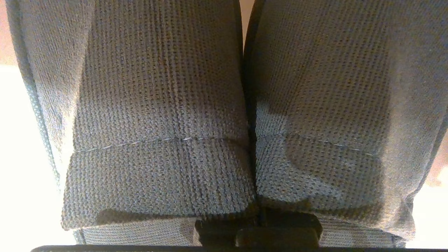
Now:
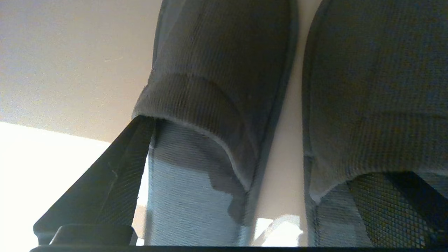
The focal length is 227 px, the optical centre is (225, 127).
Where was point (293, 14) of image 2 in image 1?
out of view
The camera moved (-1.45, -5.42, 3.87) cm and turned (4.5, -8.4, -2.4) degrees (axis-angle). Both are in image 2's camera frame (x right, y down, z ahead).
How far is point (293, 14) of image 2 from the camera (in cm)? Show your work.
In image 1: out of view, so can't triangulate
Depth ≈ 14.1 cm
